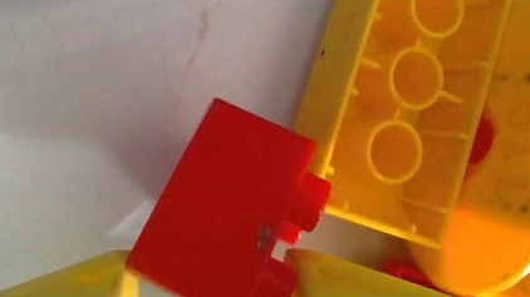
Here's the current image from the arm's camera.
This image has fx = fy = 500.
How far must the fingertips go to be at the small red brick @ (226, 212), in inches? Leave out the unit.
0.8
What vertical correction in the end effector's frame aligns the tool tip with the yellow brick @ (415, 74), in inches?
up by 1.2
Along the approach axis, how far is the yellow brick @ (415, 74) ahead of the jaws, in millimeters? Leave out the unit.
24
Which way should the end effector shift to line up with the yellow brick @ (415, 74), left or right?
right
